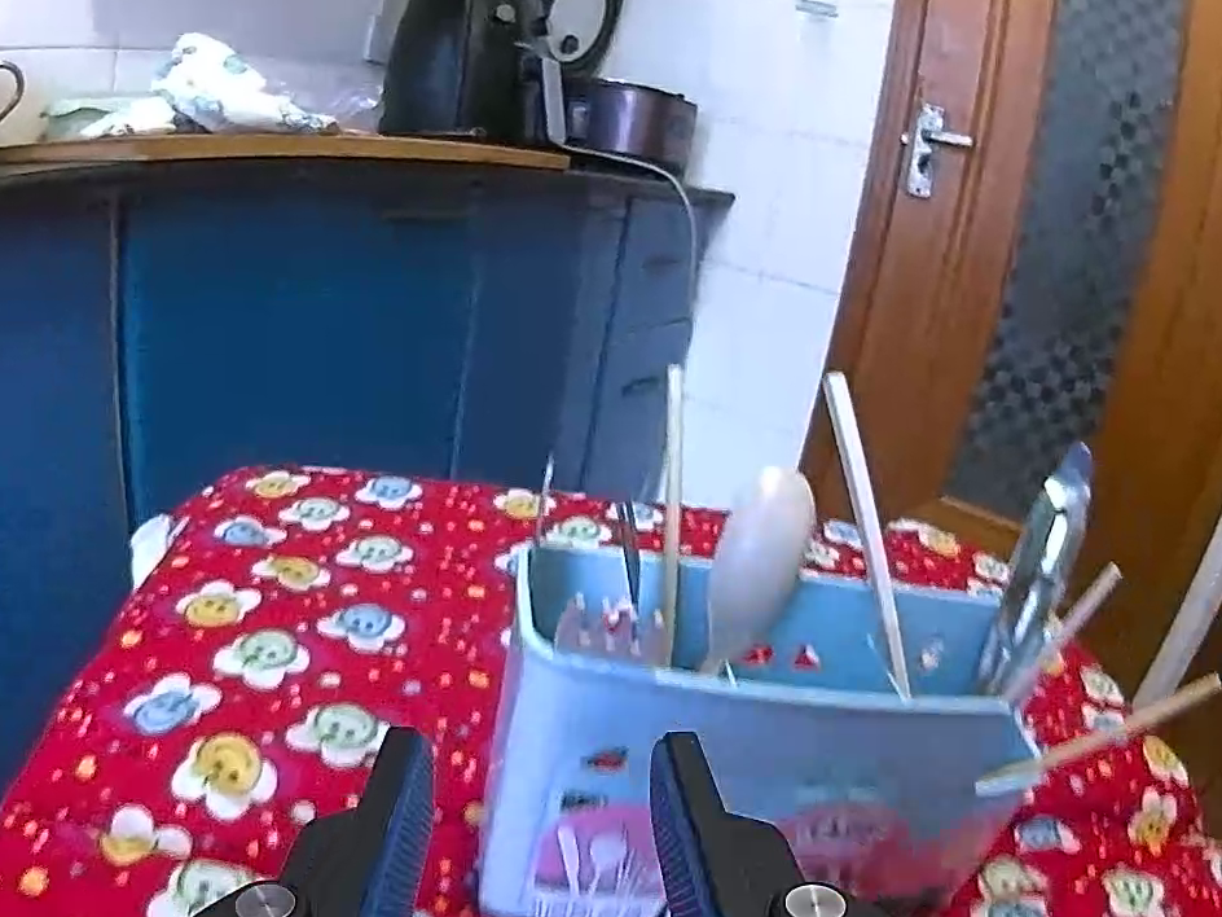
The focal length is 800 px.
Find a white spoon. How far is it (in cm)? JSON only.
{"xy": [763, 553], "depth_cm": 22.4}
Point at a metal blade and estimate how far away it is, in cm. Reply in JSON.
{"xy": [1041, 566], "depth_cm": 25.0}
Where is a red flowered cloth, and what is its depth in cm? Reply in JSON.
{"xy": [310, 696], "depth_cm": 32.3}
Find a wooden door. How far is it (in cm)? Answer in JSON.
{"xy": [1086, 178], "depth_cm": 107.5}
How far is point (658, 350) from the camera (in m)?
1.470
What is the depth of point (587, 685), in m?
0.197
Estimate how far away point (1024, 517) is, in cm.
135.9
